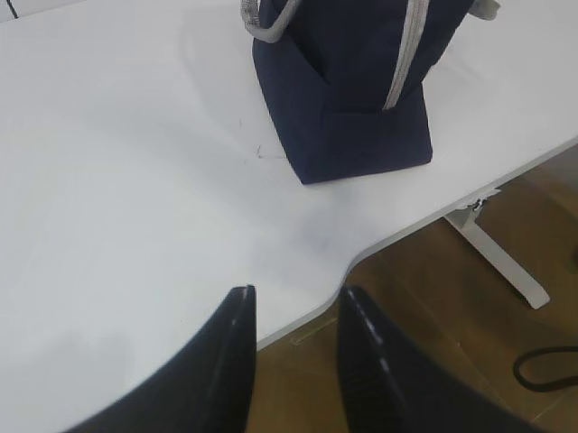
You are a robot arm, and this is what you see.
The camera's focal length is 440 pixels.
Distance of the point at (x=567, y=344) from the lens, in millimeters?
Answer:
1088mm
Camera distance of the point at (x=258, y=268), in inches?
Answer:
15.4in
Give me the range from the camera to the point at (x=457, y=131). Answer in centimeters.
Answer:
48.2cm
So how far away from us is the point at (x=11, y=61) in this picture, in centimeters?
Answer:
59.7cm
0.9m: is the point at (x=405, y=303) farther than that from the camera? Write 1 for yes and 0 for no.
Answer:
1
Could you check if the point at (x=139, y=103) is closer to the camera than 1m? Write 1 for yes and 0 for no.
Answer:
1
